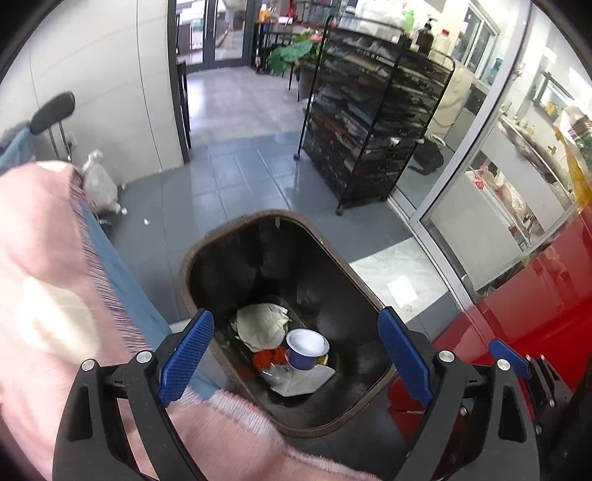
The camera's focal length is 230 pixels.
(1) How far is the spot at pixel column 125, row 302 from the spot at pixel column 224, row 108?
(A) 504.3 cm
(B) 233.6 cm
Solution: B
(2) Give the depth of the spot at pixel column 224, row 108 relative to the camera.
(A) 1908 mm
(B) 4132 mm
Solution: A
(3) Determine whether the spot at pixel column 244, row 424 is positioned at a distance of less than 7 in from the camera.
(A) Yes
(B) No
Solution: A
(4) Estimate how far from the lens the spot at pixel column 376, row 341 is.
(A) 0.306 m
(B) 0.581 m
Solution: A
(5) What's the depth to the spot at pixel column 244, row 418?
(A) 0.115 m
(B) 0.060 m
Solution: A
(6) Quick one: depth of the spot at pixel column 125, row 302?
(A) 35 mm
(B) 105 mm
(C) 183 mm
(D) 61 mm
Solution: C
